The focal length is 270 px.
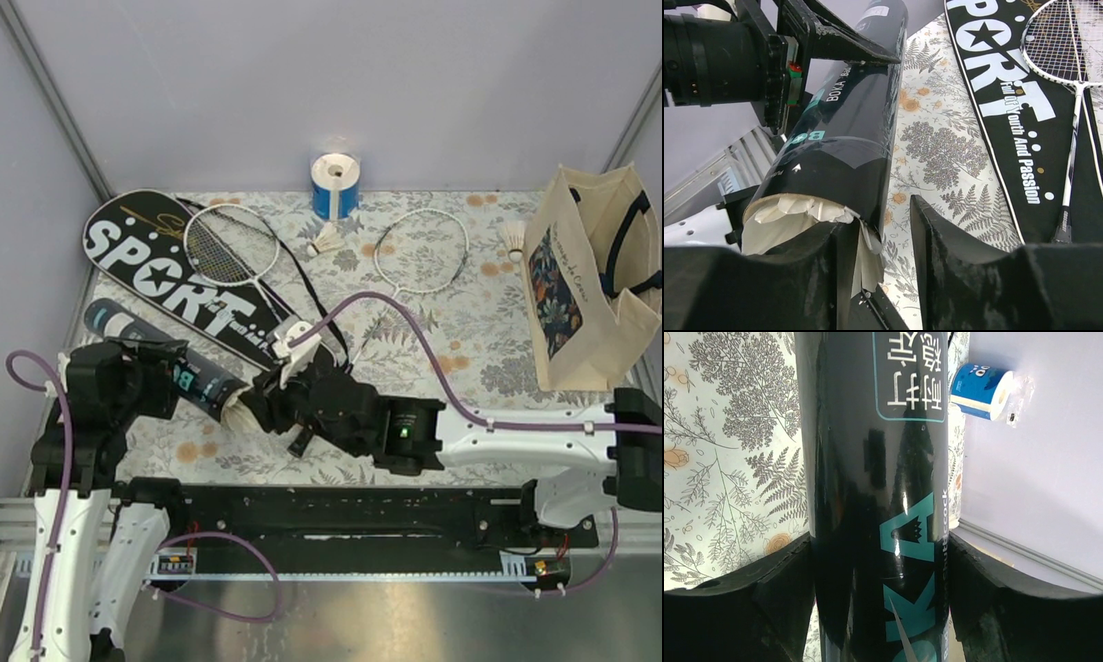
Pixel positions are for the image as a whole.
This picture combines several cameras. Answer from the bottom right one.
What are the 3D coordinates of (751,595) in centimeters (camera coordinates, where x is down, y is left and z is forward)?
(2.4, 3.4, 6.7)

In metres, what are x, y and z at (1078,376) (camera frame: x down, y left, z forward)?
(-0.244, -0.388, 0.527)

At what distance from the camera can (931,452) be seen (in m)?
0.103

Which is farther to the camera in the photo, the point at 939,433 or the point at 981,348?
the point at 981,348

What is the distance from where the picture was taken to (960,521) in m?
1.124

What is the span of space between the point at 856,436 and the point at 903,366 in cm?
2.9

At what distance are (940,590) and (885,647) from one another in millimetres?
31

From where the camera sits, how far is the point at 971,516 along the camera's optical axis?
3.554ft

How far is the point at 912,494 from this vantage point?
0.100 metres

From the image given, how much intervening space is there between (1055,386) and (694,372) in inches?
25.20

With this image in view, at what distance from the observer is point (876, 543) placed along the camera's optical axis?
0.322 ft

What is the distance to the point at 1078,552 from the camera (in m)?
0.847

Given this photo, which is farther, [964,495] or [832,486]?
[964,495]

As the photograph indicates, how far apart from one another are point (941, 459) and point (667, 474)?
0.820 ft

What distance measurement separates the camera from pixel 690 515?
26.2 cm

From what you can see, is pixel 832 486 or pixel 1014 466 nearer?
pixel 832 486

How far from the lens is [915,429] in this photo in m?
0.097

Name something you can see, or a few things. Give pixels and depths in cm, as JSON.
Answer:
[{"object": "tube", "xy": [877, 503], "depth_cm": 9.7}]
